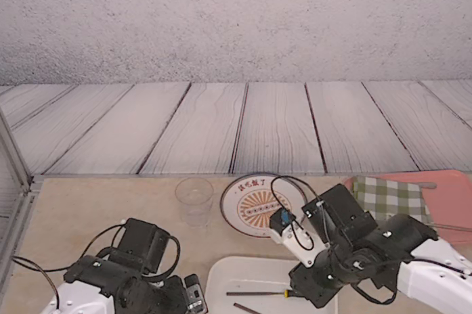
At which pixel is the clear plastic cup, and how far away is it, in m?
(194, 196), 1.149 m
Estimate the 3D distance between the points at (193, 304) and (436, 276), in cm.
36.7
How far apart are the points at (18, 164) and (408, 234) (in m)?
0.97
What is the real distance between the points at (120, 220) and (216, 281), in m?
0.30
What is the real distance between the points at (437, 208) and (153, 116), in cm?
67.7
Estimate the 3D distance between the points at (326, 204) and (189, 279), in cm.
26.4
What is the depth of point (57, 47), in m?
1.02
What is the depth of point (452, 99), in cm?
111.9
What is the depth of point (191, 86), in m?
1.09
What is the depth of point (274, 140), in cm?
119.3
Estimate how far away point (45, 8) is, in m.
0.96
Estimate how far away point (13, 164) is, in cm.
121.3
